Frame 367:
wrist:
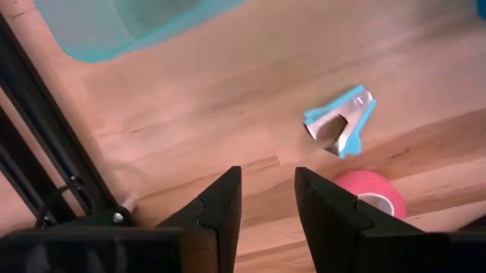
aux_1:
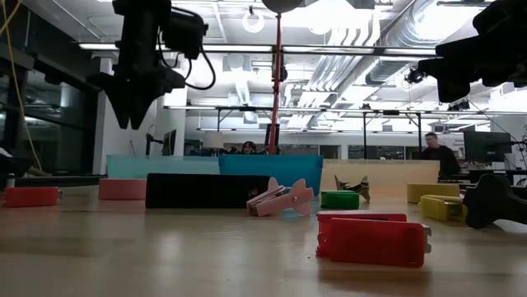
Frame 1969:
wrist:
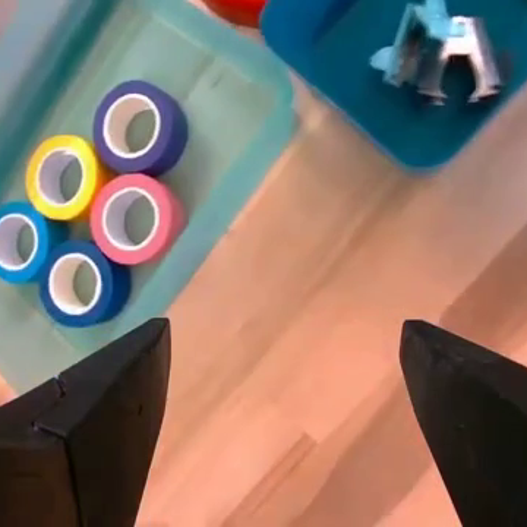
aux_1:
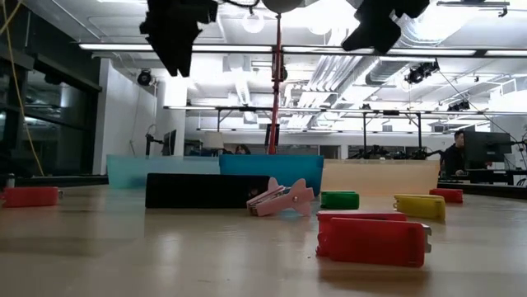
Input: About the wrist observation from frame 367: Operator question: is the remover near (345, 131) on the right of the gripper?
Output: Yes
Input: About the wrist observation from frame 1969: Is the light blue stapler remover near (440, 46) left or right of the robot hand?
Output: Right
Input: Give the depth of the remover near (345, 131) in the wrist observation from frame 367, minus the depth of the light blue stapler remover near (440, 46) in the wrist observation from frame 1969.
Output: -6.1 centimetres
